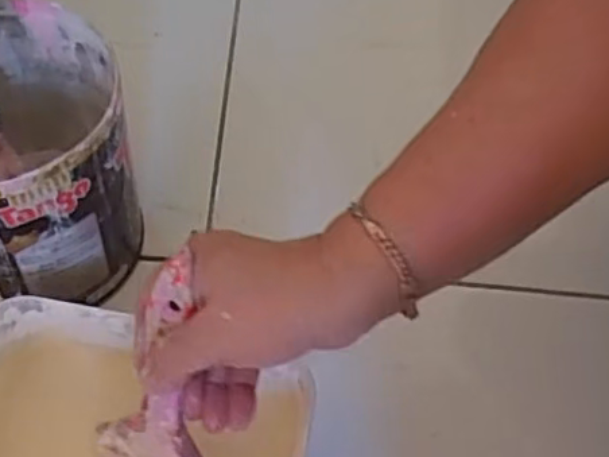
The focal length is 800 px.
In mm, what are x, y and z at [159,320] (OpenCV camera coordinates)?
(-71, 45, 387)

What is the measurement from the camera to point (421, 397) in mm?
544

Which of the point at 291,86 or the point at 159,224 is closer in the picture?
the point at 159,224

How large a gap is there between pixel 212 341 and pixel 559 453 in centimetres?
29.8

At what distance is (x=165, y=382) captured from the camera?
0.387 meters

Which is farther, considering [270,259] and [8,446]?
[8,446]

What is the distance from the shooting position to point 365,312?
36.0cm

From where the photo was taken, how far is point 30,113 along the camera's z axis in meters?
0.565

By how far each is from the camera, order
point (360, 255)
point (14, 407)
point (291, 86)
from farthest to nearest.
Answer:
point (291, 86) > point (14, 407) > point (360, 255)

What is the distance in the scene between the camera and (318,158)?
69.4 centimetres

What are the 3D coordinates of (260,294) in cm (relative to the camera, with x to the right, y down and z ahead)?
(-2.0, 2.9, 35.3)

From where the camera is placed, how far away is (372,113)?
705 millimetres

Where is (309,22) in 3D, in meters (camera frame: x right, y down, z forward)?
(0.003, -0.183, 0.723)

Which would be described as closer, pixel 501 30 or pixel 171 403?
pixel 501 30

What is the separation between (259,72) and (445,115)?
1.207 feet

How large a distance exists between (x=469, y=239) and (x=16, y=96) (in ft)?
1.141

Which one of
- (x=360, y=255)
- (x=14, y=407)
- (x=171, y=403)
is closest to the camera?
(x=360, y=255)

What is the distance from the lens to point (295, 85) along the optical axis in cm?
70.1

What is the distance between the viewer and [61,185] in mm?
435

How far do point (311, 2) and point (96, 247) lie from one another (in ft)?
1.147

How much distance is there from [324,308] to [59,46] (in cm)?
27.9

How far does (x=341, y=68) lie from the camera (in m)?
0.710

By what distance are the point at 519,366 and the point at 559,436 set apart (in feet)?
0.172
